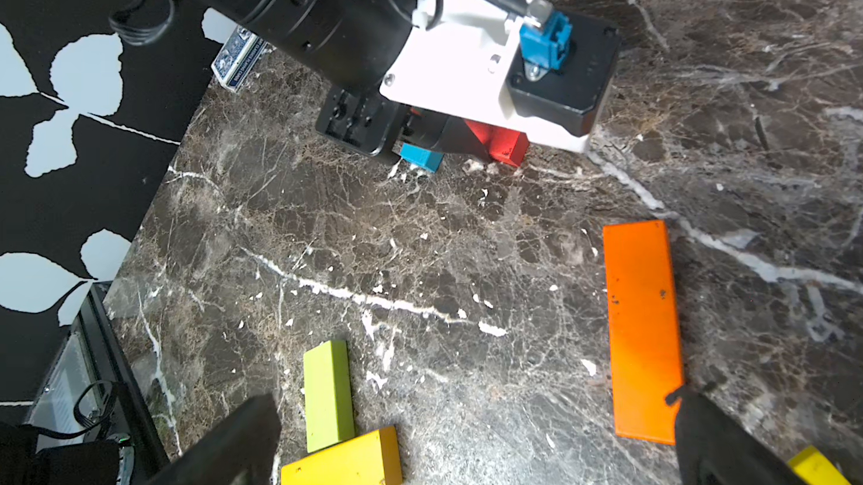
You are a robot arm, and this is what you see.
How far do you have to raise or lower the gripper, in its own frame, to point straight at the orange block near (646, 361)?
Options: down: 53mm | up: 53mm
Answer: down: 53mm
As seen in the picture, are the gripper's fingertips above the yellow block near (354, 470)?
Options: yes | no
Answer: yes
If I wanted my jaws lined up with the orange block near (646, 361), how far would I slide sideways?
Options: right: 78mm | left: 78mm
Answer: right: 78mm
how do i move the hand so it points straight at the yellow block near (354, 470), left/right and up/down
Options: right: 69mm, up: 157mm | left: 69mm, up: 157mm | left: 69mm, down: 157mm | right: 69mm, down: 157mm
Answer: left: 69mm, down: 157mm
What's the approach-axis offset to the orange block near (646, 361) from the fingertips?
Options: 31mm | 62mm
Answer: 62mm
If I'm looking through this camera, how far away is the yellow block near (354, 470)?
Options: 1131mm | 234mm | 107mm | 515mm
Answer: 234mm
